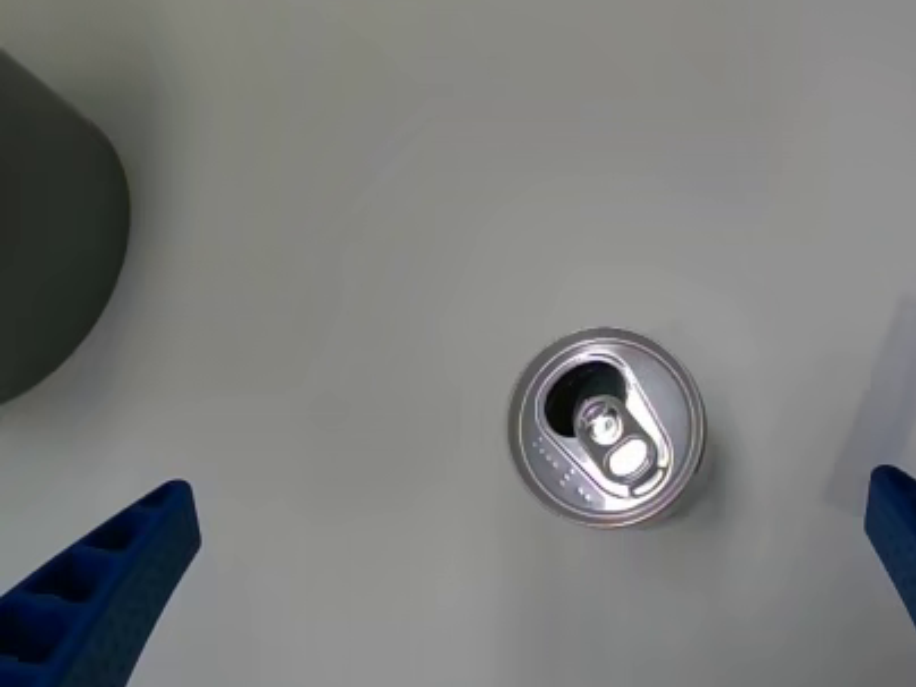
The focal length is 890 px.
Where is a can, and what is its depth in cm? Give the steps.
Location: (595, 429)
Opposite edges: (607, 329), (607, 527)
Span in pixels = 527 - 329 = 198 px
Actual span ≈ 5.1 cm
Distance from the camera = focal length × actual span / span in pixels = 890 × 5.1 / 198 = 22.9 cm
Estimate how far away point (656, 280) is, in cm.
35.1
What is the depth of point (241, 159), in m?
0.407
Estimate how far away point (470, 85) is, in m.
0.394
